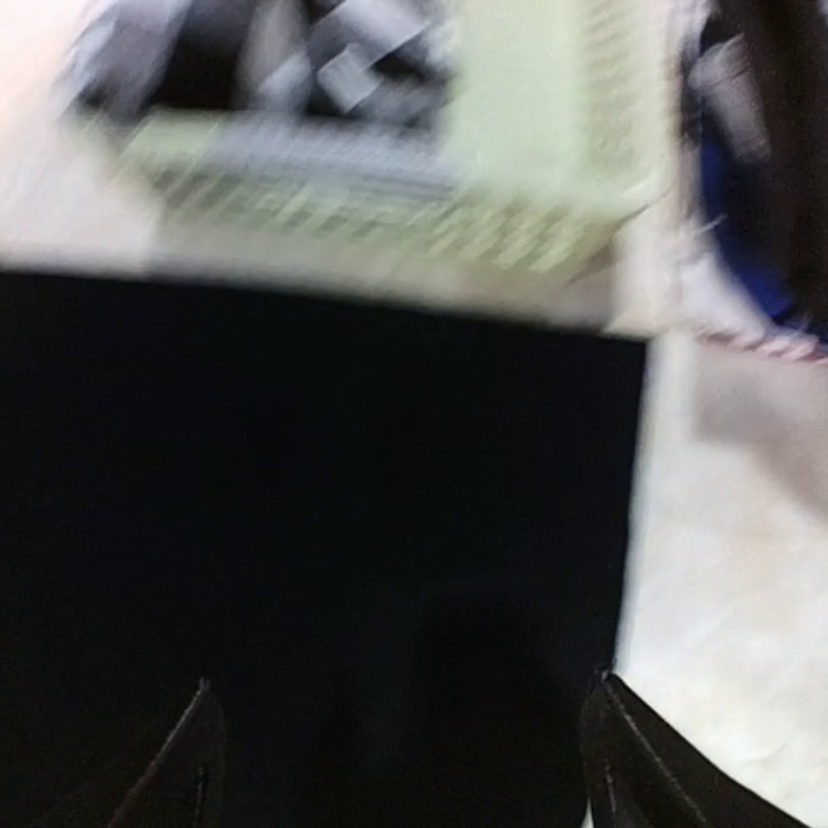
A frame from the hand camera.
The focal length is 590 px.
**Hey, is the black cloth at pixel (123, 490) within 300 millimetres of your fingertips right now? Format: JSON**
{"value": true}

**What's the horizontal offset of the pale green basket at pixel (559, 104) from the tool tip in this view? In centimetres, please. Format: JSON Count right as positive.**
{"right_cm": 8.3}

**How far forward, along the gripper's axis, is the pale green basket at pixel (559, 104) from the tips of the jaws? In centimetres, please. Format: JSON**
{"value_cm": 24.2}

